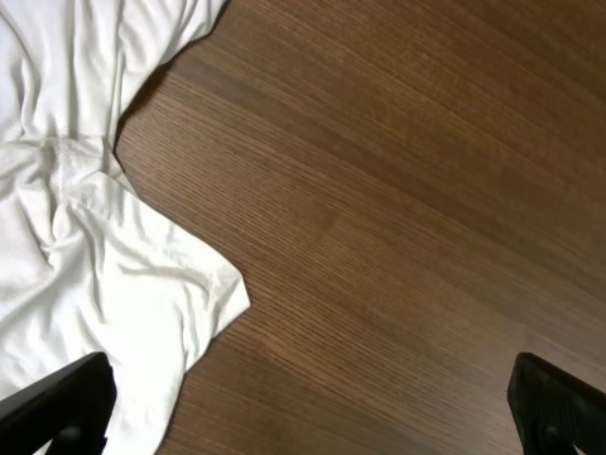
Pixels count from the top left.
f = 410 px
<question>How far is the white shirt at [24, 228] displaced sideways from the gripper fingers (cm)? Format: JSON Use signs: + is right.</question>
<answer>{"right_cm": -15.1}</answer>
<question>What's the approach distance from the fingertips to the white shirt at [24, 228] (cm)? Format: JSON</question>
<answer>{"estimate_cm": 12.0}</answer>
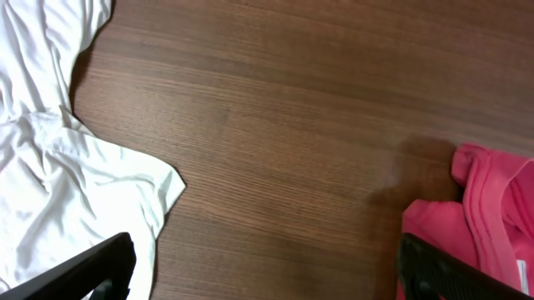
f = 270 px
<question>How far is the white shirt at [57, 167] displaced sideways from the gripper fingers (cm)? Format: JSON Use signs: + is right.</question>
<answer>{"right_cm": -17.1}</answer>
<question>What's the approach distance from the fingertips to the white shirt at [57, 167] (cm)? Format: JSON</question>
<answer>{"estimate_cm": 12.0}</answer>
